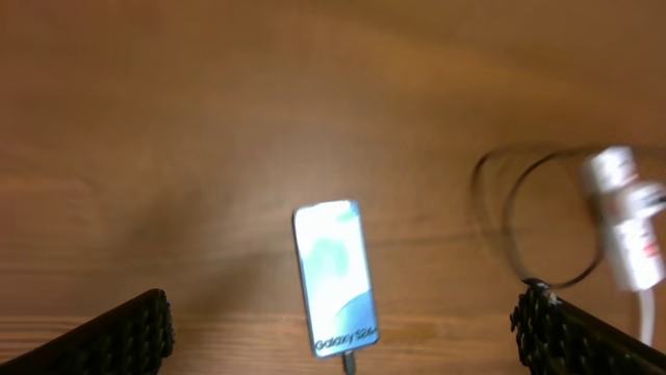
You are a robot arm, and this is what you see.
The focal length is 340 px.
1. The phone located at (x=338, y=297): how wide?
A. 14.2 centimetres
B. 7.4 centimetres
B.
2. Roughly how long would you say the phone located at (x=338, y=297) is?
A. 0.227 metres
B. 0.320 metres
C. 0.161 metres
C.
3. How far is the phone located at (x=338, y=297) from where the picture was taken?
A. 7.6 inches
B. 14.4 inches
B.
